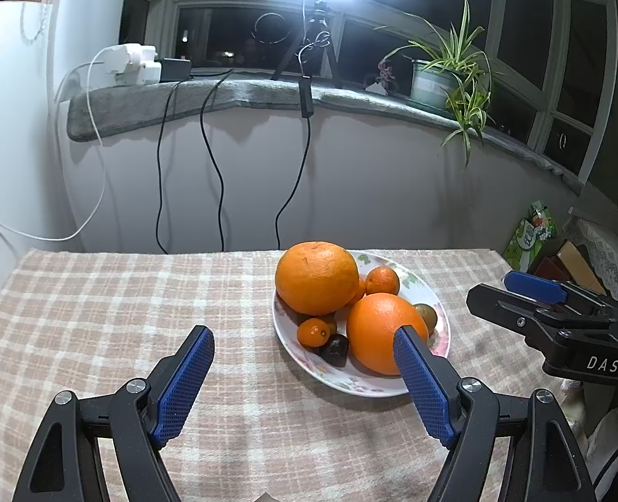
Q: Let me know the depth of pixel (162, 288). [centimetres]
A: 27.4 centimetres
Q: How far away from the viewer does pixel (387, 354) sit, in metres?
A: 0.199 metres
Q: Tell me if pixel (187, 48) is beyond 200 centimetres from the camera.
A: no
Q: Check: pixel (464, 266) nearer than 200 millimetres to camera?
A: no
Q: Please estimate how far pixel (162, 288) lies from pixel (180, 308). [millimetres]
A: 36 millimetres
